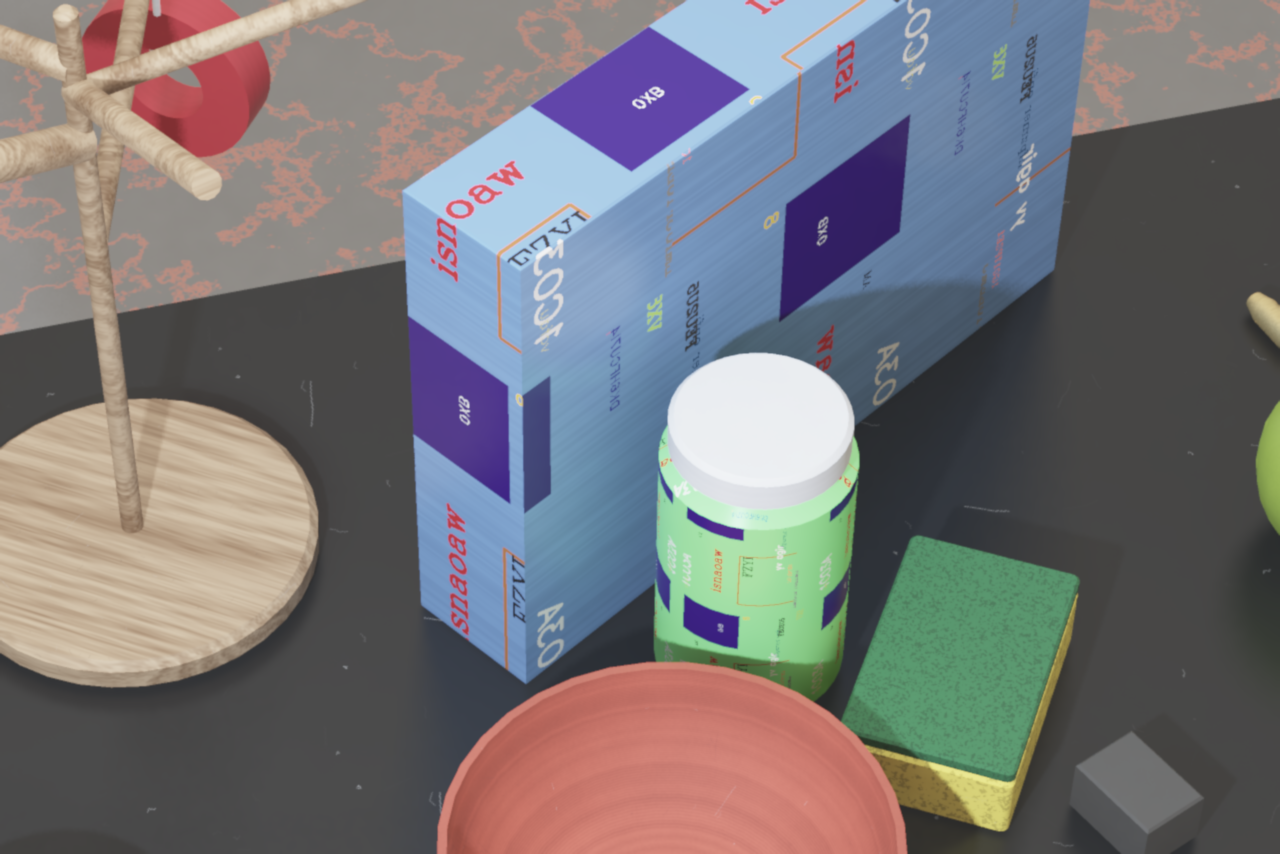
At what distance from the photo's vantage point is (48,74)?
3.797 ft

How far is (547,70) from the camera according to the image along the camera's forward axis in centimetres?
275.4

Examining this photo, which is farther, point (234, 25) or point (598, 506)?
point (598, 506)

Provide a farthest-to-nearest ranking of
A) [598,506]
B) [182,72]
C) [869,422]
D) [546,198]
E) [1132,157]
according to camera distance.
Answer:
[182,72], [1132,157], [869,422], [598,506], [546,198]

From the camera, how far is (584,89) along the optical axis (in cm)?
119.7

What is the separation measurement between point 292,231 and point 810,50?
1.446 m

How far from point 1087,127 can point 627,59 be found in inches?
61.07

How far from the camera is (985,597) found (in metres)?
1.271

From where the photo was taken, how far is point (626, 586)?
130.3cm

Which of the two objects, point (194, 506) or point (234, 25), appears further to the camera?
point (194, 506)

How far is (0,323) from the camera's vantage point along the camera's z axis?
2554 millimetres

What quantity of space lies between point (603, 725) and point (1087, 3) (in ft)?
1.096

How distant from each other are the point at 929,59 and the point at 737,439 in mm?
167

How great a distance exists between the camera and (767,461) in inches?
46.82

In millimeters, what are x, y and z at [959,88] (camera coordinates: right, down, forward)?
(115, -122, 1296)

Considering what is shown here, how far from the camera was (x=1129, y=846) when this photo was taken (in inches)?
48.34

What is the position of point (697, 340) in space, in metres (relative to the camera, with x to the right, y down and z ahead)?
(0.020, -0.030, 1.247)
